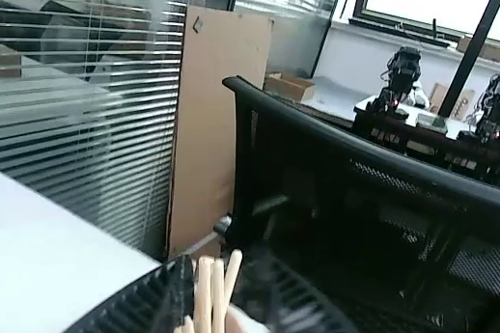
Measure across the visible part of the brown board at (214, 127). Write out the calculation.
Real span ≈ 66.3 cm
Opposite edges: (200, 238), (230, 13)
Apparent span = √((230 − 200)² + (238 − 13)²) = 227 px
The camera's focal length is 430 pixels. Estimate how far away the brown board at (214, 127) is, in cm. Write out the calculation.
Distance from the camera = focal length × real span / apparent span = 430 × 66.3 / 227 = 125.6 cm
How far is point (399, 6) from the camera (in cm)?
190.5
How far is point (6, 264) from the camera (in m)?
0.46
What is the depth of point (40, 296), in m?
0.43
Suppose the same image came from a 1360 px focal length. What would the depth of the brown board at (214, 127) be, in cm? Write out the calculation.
Distance from the camera = focal length × real span / apparent span = 1360 × 66.3 / 227 = 397.2 cm
